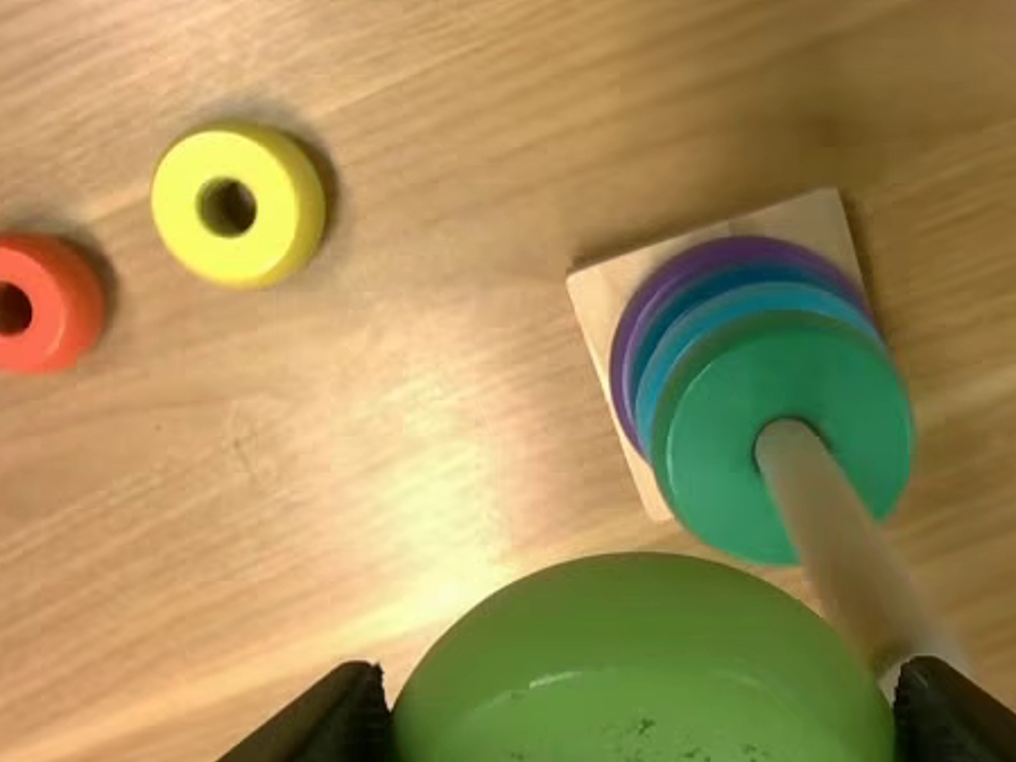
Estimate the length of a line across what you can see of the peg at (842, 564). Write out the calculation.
Physical span ≈ 1.3 cm
Endpoints: (810, 584), (883, 539)
Apparent span = sqrt((883 - 810)^2 + (584 - 539)^2) = 86 px
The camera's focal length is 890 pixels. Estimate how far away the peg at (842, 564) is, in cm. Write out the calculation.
Distance from the camera = focal length * physical span / apparent span = 890 * 1.3 / 86 = 13.5 cm
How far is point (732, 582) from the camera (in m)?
0.084
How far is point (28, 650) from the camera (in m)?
0.313
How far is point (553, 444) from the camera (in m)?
0.295
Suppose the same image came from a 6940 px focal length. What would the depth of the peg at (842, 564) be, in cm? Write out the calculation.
Distance from the camera = focal length * physical span / apparent span = 6940 * 1.3 / 86 = 104.9 cm
